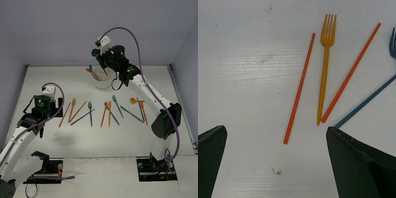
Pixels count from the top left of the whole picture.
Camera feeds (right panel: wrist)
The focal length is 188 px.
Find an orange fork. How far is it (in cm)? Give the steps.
Location: (325, 67)
Opposite edges: (318, 125), (330, 14)
Size in the image = √((330 − 318)² + (125 − 14)²) = 112 px
Real size ≈ 18.5 cm
Distance = focal length × real size ÷ size in the image = 188 × 18.5 ÷ 112 = 31.1 cm
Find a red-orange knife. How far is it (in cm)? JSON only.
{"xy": [351, 72], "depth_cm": 30.2}
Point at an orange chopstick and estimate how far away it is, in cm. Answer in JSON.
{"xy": [299, 88], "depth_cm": 30.6}
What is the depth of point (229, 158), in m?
0.309
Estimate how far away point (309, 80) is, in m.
0.307
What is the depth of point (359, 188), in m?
0.088
